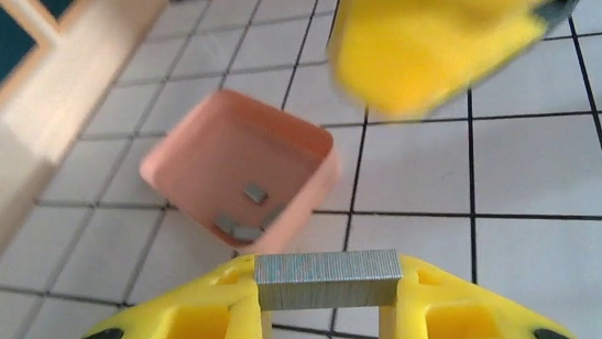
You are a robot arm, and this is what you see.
<question>How much does the small grey block seen at x=360, y=279 measure along its longest side? Tell me briefly.</question>
<answer>It's 2.7 cm long.</answer>
<question>How much is the distance from the shallow square salmon-pink plastic tray seen at x=234, y=143 to the small grey block seen at x=360, y=279? Tell me briefly.</question>
<answer>Looks like 41.0 cm.</answer>
<question>What width must the gripper clear to close on the small grey block seen at x=360, y=279? Tell me briefly.</question>
<answer>Approximately 1.1 cm.</answer>
<question>Could you estimate how far the shallow square salmon-pink plastic tray is from the camera? Tell me briefly.</question>
<answer>It's 47.7 cm away.</answer>
